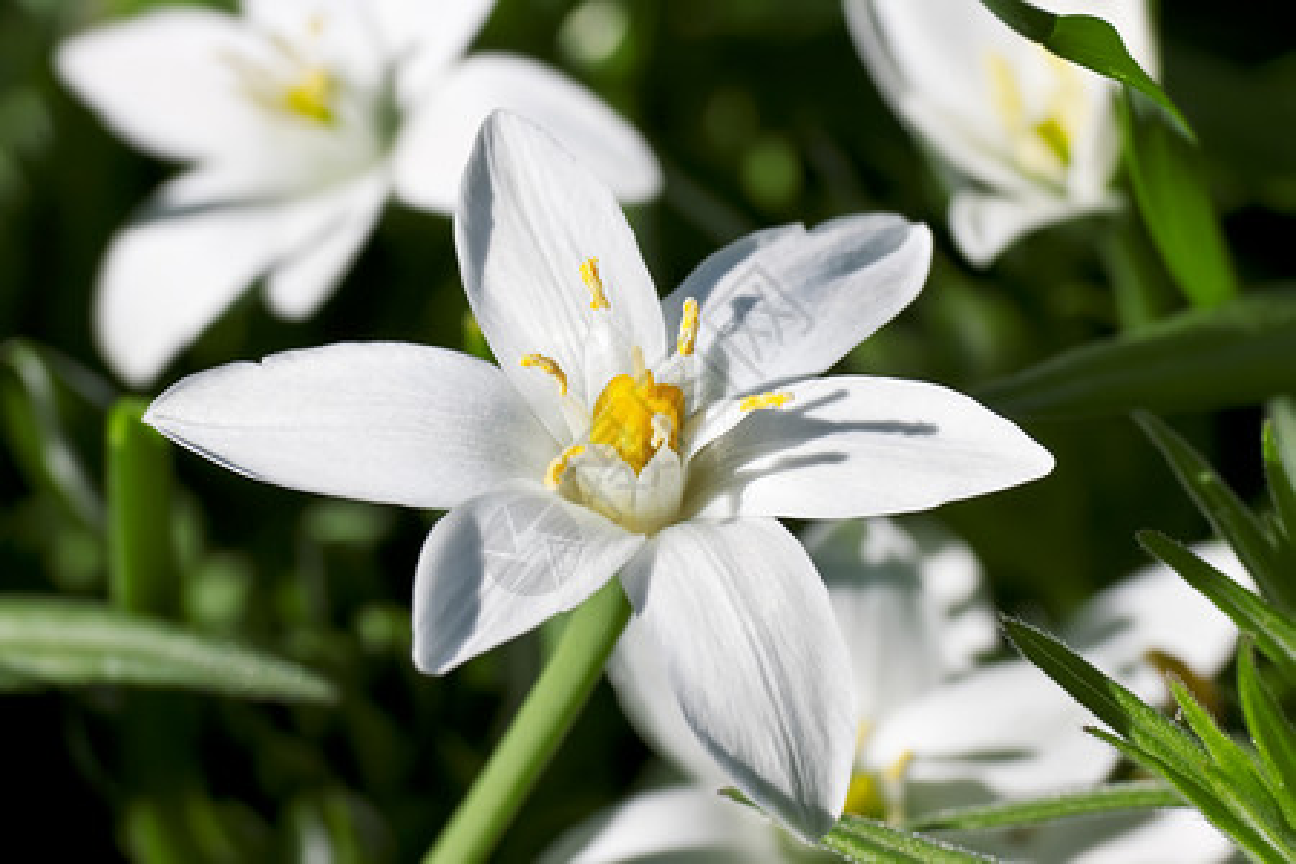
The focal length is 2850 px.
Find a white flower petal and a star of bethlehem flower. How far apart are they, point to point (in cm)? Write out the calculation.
White flower petal: pixel (361, 424), depth ≈ 12.8 cm
Star of bethlehem flower: pixel (632, 450), depth ≈ 13.6 cm
Gap across the image ≈ 1.2 cm
Depth gap = 13.6 − 12.8 = 0.8 cm
Straight-line distance = √(gap across the image² + depth gap²) = √(1.2² + 0.8²) = 1.4 cm
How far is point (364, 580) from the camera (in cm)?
17.9
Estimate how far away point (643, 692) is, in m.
0.15
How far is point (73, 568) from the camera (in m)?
0.19
